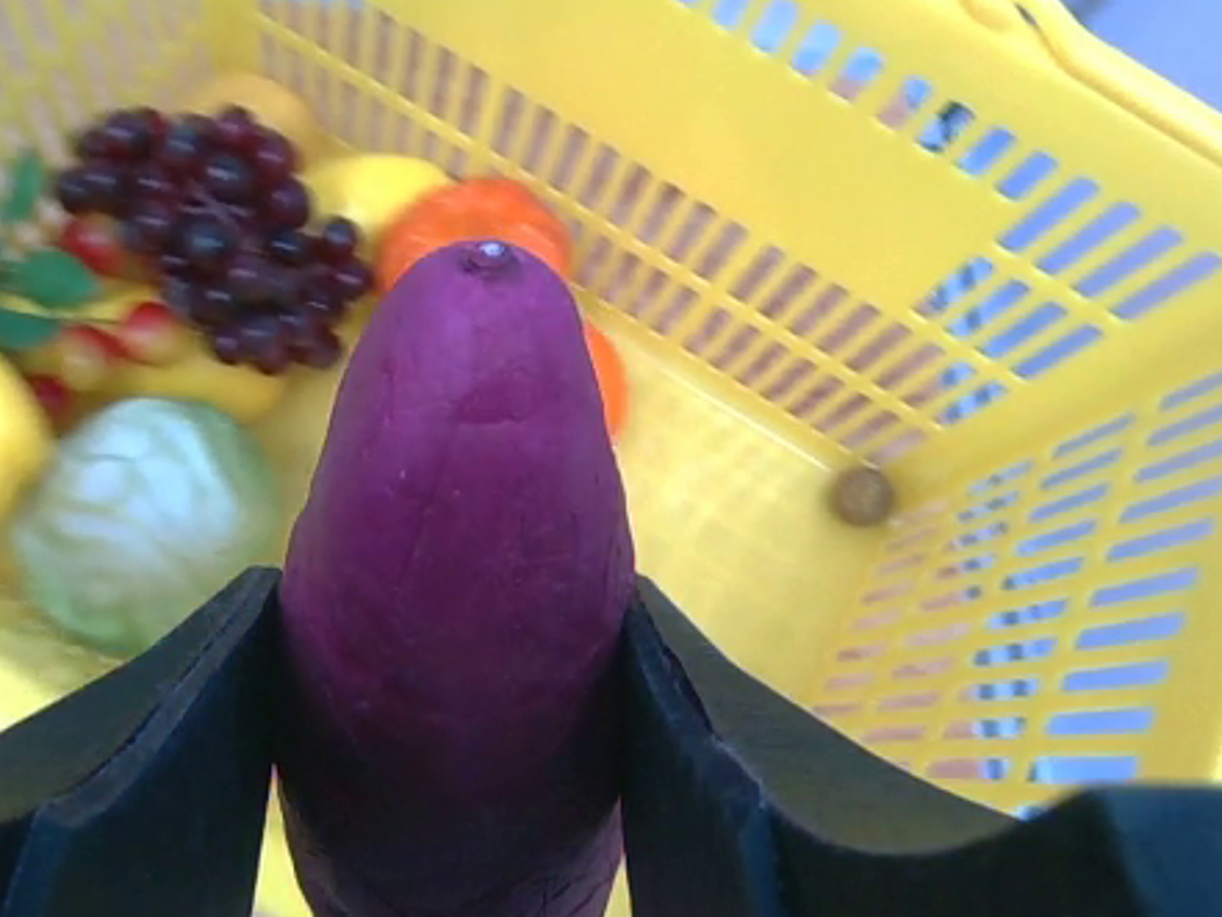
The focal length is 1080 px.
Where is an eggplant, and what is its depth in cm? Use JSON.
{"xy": [450, 635], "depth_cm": 11.1}
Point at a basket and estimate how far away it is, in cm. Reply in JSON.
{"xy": [782, 109], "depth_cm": 37.7}
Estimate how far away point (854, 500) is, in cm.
49.8
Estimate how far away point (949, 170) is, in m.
0.364
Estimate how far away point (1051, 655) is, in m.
0.342
